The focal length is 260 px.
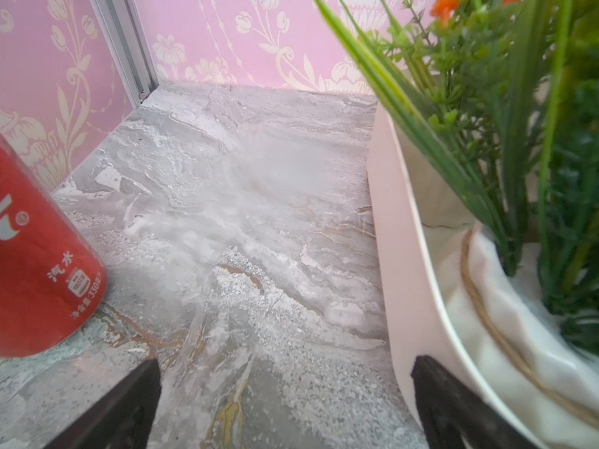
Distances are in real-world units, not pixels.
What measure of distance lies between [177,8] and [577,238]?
1.488 ft

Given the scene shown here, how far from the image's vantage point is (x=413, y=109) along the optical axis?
7.8 cm

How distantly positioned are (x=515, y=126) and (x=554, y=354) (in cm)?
5.9

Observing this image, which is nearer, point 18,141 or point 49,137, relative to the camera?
point 18,141

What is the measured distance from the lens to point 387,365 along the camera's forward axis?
149mm

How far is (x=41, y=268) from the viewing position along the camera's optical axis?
4.47 inches

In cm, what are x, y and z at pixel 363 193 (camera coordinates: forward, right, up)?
(23.7, 5.7, 2.6)

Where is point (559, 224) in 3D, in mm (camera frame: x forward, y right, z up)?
(78, 74, 0)

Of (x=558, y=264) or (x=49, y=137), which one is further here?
(x=49, y=137)

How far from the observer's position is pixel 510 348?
8.4 cm

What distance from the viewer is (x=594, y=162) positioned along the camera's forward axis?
0.065 m

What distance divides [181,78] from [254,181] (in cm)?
28.4

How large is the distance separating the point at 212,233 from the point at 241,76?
11.59 inches

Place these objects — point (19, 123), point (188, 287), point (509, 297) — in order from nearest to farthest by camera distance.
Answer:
1. point (509, 297)
2. point (188, 287)
3. point (19, 123)

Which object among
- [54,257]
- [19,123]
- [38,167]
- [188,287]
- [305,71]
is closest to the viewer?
[54,257]

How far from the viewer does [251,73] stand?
0.391 m

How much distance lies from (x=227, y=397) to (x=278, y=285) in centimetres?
6.5

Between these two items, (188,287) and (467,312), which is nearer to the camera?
(467,312)

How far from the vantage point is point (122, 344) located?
0.146m

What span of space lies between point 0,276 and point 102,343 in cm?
6.4

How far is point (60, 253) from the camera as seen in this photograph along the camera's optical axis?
0.123 meters

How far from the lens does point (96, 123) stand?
0.335 m

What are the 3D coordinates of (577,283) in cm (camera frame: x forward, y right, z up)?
(9.0, 9.1, -1.8)
